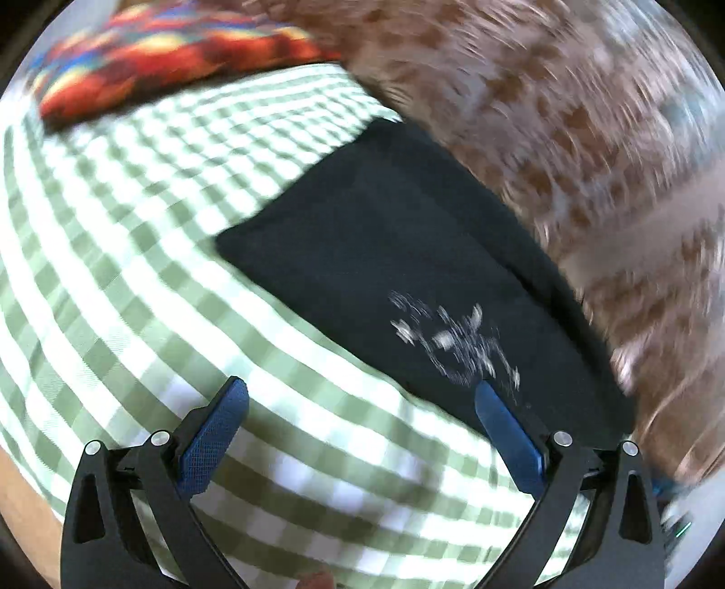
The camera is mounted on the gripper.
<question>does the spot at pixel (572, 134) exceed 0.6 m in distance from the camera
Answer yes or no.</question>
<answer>No.</answer>
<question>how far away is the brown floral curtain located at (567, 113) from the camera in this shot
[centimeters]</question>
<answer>24.7 cm.</answer>
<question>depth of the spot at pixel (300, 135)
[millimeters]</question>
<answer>216 mm.</answer>
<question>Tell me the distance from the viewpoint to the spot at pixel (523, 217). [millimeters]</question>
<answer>390 mm.</answer>
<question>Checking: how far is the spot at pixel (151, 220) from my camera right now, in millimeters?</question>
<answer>98 mm.</answer>
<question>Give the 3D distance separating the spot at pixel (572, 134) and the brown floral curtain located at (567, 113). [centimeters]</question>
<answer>3.2 cm.</answer>
